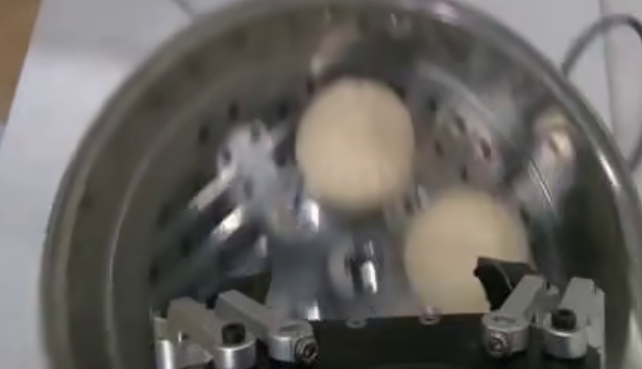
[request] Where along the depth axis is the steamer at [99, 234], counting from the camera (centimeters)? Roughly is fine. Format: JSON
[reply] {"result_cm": 27}
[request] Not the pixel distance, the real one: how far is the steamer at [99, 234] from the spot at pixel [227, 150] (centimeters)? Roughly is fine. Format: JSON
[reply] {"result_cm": 9}
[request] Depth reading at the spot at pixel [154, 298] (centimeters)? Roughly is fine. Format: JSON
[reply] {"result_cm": 30}
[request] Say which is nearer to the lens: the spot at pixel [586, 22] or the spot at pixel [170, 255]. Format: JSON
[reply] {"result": "spot at pixel [170, 255]"}
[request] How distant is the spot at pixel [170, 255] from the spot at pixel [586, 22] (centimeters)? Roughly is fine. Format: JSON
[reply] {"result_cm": 51}
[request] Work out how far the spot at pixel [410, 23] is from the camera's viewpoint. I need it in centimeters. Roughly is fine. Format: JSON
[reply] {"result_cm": 30}
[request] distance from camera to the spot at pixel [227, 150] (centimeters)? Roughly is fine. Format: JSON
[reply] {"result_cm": 32}
